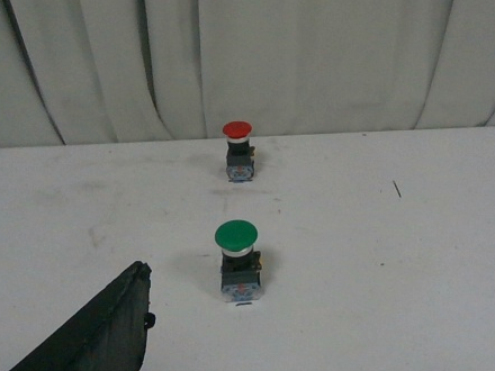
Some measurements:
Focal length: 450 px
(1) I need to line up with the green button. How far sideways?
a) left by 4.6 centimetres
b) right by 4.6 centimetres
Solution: a
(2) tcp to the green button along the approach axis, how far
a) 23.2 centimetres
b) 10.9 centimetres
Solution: a
